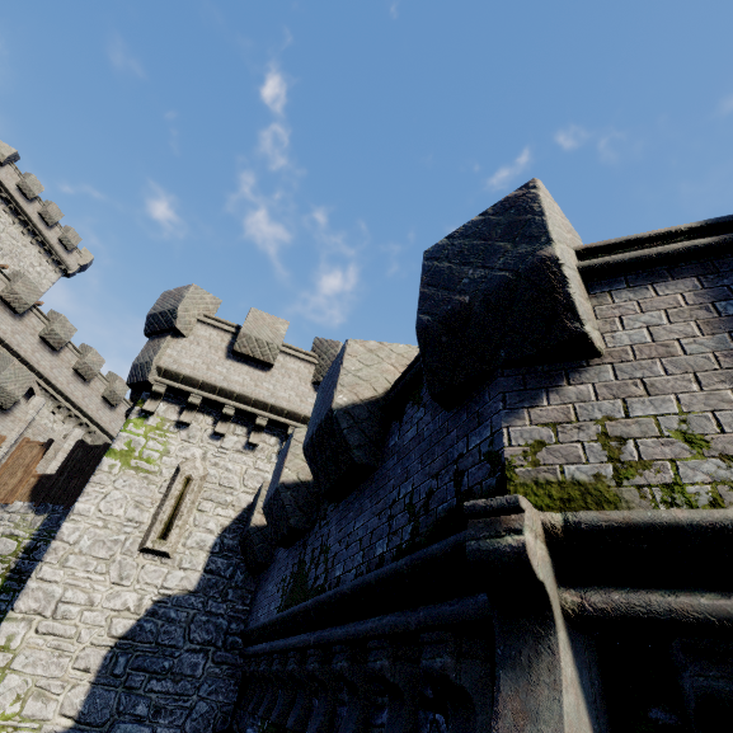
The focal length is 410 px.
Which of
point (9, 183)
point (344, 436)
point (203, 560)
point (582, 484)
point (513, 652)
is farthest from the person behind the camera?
point (9, 183)

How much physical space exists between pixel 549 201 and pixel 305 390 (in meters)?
10.8

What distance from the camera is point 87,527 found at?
31.8ft

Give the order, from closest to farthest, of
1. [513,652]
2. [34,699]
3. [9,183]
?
[513,652] → [34,699] → [9,183]

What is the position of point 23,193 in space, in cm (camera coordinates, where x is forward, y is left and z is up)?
(3577, 2906, 1465)

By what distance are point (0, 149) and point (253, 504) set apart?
41070 mm

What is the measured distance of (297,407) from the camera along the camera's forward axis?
1308cm

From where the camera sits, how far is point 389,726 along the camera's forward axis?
3.39 meters

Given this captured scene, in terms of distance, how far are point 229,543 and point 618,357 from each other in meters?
10.5

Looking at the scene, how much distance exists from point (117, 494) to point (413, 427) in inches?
367

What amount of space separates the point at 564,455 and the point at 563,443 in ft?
0.27

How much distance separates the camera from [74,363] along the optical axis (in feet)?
89.2

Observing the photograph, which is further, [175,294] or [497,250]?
[175,294]

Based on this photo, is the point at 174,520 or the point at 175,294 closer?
the point at 174,520

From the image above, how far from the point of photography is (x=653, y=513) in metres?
2.10

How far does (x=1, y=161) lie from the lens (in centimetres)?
3378

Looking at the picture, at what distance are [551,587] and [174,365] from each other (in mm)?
12197

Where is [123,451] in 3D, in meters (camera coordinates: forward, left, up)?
(10.90, 6.35, -2.24)

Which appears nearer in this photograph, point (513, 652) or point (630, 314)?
point (513, 652)

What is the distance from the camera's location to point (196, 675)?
8.95 m

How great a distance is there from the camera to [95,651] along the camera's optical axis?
28.2 ft

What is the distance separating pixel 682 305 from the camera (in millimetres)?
2886

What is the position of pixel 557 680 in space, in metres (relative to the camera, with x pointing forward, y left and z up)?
(1.86, -0.89, -1.47)
